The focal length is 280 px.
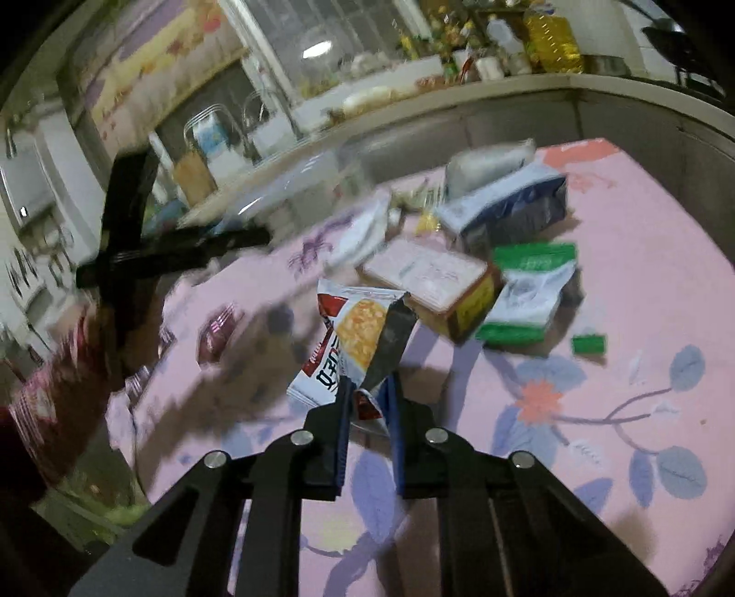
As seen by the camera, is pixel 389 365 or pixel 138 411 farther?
pixel 138 411

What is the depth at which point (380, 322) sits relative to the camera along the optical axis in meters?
0.126

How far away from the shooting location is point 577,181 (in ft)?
0.813

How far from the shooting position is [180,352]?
15.48 inches

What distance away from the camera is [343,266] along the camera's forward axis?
1.057ft

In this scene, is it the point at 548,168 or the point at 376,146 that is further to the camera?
the point at 376,146

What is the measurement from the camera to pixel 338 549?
0.126m

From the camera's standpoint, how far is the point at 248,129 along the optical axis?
3.163 ft

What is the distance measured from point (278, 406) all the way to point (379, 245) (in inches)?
7.52

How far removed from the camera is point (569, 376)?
13.5 centimetres

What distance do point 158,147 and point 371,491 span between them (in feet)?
5.663

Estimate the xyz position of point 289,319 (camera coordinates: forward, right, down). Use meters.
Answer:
(0.300, -0.088, 0.006)

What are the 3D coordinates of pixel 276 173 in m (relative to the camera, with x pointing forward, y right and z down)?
(0.643, -0.245, -0.368)

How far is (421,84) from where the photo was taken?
31.16 inches

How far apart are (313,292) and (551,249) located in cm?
24.6

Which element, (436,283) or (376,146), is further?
(376,146)

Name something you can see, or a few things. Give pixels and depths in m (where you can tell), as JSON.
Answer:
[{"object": "flat cardboard box", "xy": [436, 285], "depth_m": 0.199}, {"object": "tabletop", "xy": [643, 257]}, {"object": "silvery pouch", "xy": [487, 160], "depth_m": 0.215}, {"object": "kitchen worktop", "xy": [414, 105], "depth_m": 0.535}, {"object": "torn snack wrapper", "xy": [353, 340], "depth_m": 0.128}]

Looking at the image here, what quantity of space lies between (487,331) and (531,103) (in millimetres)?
747
